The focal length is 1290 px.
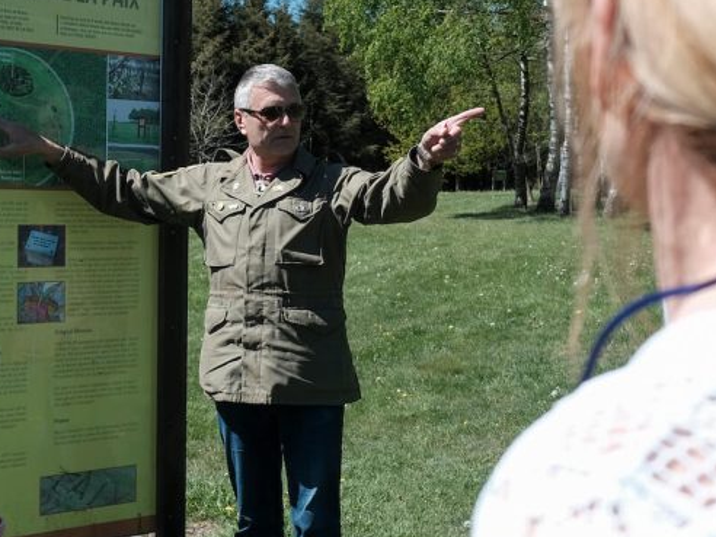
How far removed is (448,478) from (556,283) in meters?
8.40

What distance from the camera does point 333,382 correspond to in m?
4.71

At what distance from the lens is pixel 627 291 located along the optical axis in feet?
4.21

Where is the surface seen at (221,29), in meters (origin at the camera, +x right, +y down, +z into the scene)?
(-5.45, -9.54, 51.85)

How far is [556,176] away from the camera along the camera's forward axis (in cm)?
3517

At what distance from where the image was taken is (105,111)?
5211 mm

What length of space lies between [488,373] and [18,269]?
6345mm

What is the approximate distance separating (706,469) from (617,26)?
1.09 feet

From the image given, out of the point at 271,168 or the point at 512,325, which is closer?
the point at 271,168

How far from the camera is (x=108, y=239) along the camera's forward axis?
5226mm

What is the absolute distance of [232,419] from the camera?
4801mm

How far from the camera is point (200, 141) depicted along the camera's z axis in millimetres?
41244

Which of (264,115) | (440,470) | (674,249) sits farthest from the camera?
(440,470)

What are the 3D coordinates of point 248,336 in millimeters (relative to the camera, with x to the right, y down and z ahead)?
(-402, 250, 4704)

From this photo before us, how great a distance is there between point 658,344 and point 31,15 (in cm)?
442

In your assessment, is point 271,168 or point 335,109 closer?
point 271,168

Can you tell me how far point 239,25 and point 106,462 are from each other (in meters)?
49.4

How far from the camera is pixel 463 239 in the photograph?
2227 centimetres

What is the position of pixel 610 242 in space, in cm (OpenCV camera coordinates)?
(25, -3, 127)

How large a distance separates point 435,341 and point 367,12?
22594 millimetres

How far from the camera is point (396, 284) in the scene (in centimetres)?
1575

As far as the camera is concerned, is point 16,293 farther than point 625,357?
No

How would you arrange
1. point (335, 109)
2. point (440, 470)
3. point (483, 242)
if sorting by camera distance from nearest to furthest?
point (440, 470), point (483, 242), point (335, 109)
